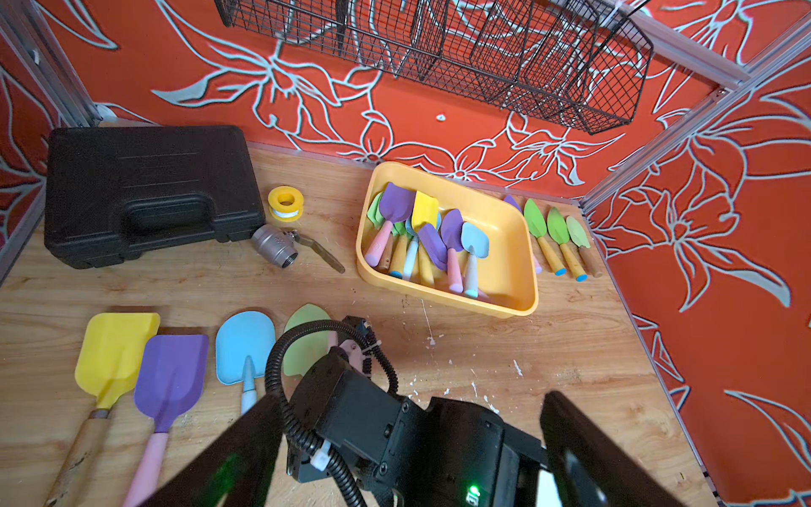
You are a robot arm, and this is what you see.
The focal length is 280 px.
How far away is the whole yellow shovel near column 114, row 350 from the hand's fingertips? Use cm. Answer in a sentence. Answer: It's 43.7 cm.
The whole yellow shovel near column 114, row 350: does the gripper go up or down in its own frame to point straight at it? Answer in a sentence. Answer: Go down.
